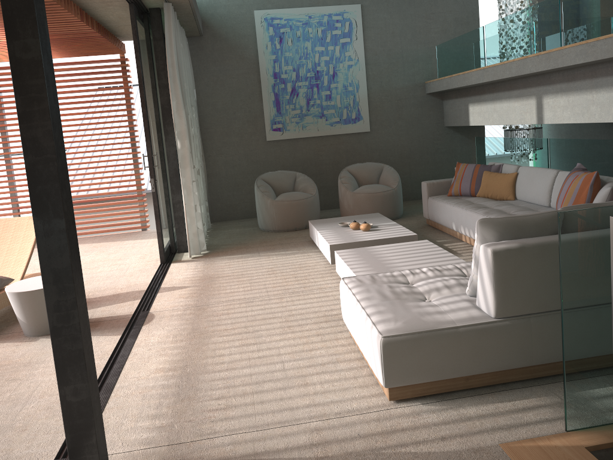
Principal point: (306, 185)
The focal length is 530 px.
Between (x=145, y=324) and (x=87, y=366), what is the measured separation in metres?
2.00

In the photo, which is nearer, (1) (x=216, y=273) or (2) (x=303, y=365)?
(2) (x=303, y=365)

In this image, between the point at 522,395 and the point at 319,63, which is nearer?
the point at 522,395

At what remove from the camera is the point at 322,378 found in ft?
9.86

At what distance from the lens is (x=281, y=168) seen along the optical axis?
8658mm

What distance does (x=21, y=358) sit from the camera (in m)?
3.73

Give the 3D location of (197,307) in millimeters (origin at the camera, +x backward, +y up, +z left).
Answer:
(-4427, -1020, 909)

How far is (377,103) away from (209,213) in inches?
130

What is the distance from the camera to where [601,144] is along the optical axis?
5.92 meters

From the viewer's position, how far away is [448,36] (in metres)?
8.82

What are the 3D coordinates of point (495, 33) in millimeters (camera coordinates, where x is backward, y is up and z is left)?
(-6817, 1962, -2434)

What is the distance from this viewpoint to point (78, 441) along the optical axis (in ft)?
7.26

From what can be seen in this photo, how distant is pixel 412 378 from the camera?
2628 millimetres

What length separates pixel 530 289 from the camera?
2669mm

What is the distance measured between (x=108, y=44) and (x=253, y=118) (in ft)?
7.85

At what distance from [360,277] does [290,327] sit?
0.70 m

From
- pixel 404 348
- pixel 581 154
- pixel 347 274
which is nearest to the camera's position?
pixel 404 348

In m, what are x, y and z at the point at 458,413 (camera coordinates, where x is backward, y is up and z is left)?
(-2.53, -1.09, -0.73)

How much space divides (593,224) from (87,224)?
10885 mm

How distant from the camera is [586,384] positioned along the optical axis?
2310mm

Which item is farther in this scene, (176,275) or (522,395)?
(176,275)

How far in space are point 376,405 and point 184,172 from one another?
412 centimetres

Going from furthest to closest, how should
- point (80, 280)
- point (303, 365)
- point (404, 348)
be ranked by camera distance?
point (303, 365) → point (404, 348) → point (80, 280)
